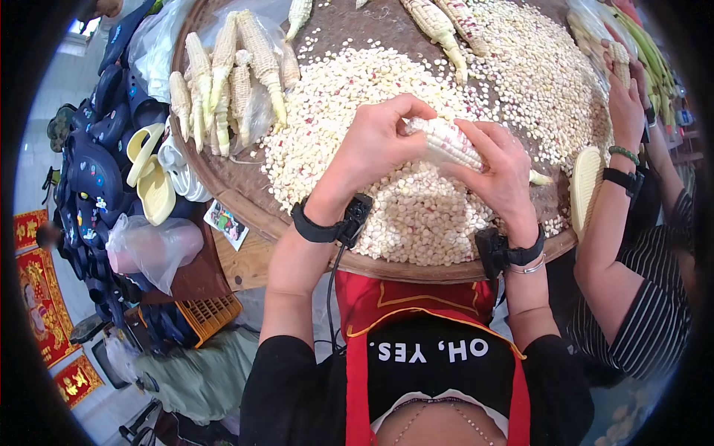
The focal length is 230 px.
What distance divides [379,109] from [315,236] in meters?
0.145

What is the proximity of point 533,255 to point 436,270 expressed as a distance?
0.481 ft

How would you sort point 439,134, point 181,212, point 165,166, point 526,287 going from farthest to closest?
point 181,212, point 165,166, point 526,287, point 439,134

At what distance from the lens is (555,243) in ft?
0.937

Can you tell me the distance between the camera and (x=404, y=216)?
0.317 m

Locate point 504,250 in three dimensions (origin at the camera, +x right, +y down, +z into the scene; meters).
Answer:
(0.183, 0.040, 0.250)

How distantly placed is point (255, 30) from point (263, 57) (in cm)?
6.2

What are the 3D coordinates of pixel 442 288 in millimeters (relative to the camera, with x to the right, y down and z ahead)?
(151, 130, 399)

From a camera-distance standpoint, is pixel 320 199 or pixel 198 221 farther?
pixel 198 221

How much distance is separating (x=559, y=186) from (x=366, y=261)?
37.0 centimetres

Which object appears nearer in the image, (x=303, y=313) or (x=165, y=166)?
(x=303, y=313)

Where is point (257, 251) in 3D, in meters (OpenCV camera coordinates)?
(-0.209, 0.065, 0.417)

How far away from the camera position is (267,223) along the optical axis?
1.099 ft

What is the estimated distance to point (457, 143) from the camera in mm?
219

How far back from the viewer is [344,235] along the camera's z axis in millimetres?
280

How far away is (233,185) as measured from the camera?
0.361 m

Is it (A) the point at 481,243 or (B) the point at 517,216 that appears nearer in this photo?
(B) the point at 517,216

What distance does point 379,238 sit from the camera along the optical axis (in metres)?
0.336

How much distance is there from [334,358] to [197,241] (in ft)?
1.268

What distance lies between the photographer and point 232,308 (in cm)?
103.4

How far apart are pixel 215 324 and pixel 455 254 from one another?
3.770ft

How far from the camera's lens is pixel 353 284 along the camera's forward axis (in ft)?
1.460

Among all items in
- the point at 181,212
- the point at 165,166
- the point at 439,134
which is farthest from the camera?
the point at 181,212
